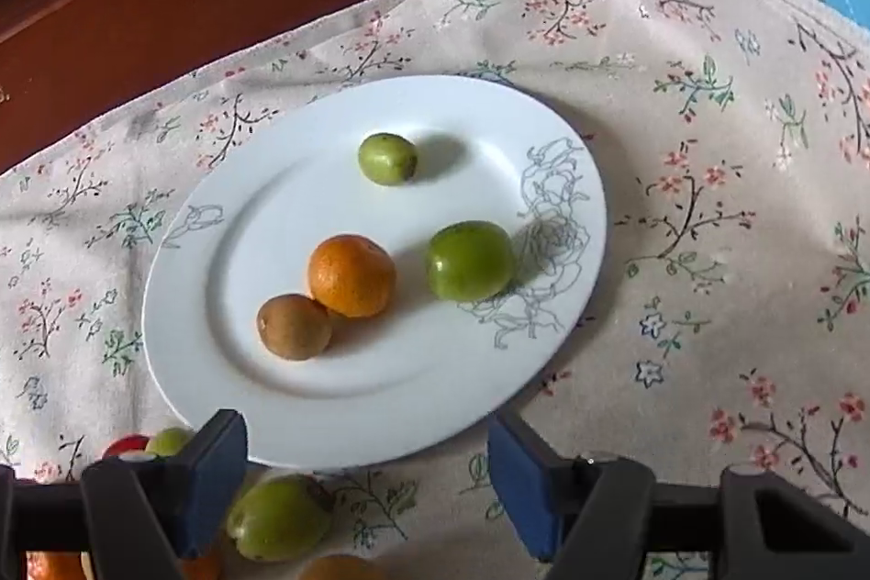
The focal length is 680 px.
In the actual world, the green fruit seen at column 467, row 258 is how far from the white plate seen at column 407, row 378?
a) 142 mm b) 48 mm c) 82 mm
b
For a 80 mm opening, is the white plate seen at column 407, row 378 narrow enough?
a) Yes b) No
b
Depth reading at the white plate seen at column 407, row 378?
a) 240 mm b) 390 mm
a
At what distance from the camera does the green fruit seen at column 467, row 258 appear?
a) 79 mm b) 414 mm c) 137 mm d) 238 mm
d
Before the grasp: does the brown fruit seen at column 294, row 329 fit within a 10 mm grip aperture?
a) No b) Yes
a
